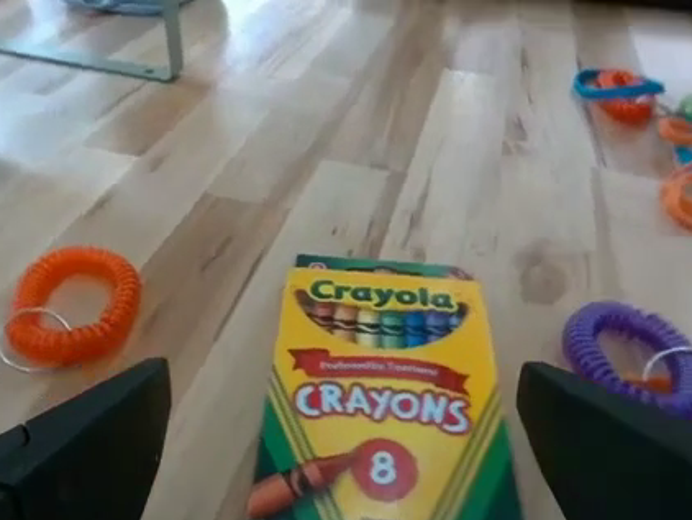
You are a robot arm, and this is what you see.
- Should I tell a person facing the camera to turn to their right from the orange coil near (56, 346) to find the purple coil near (604, 317)?
- no
- If someone pokes the left side of the orange coil near (56, 346) from the camera's perspective, does it slide farther or closer with respect to the purple coil near (604, 317)?
- closer
